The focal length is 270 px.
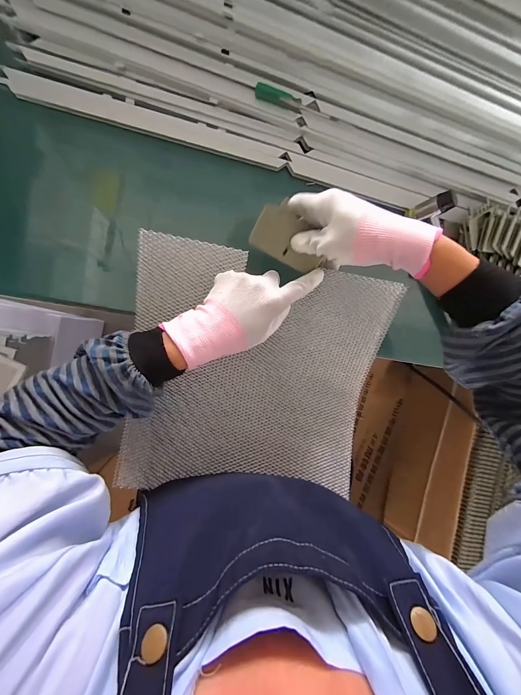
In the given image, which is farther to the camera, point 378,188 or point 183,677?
point 378,188

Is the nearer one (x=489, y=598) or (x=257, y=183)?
(x=489, y=598)

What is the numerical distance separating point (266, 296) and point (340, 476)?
0.955 feet

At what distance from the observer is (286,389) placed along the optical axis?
39.2 centimetres

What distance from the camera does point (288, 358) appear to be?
38.2 cm

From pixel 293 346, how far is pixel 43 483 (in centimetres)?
29.1

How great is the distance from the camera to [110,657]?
0.157 metres

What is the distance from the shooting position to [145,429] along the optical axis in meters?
0.372

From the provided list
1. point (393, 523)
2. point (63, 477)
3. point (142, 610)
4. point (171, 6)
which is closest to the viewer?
point (142, 610)

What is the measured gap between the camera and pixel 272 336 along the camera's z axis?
36.8 centimetres

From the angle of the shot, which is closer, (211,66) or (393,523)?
(211,66)

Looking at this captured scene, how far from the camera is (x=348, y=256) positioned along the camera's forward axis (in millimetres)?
265

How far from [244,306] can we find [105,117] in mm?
298

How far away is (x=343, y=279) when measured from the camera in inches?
13.16

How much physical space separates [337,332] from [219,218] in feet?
0.829

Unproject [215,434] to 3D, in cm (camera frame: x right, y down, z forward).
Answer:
(-6.4, 12.2, 38.5)

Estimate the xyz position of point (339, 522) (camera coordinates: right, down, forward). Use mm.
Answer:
(69, 153, 239)

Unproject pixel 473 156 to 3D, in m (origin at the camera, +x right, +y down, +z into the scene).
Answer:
(0.299, -0.268, 0.383)

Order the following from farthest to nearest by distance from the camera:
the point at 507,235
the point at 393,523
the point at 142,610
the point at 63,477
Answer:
the point at 393,523
the point at 507,235
the point at 63,477
the point at 142,610

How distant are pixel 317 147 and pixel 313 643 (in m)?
0.482

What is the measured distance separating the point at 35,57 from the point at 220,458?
1.707 ft

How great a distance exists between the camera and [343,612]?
179 mm

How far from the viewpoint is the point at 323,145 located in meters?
0.360
